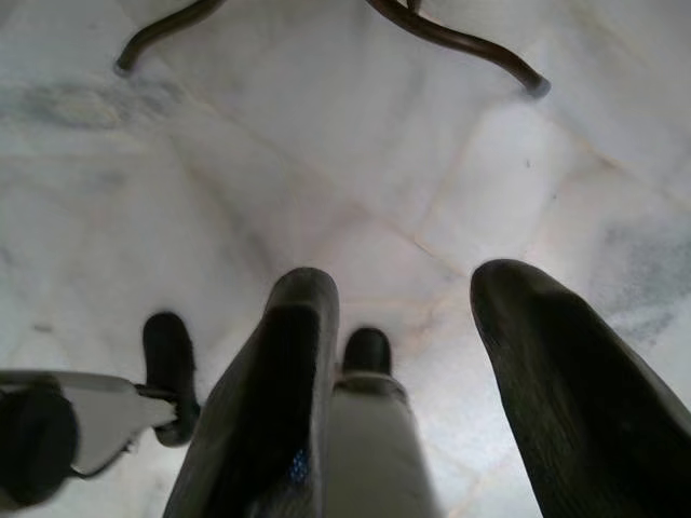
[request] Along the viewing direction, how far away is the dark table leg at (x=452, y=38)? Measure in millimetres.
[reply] 519 mm
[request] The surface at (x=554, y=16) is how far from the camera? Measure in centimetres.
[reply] 63.3 cm
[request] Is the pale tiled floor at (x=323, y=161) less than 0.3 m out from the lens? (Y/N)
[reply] N
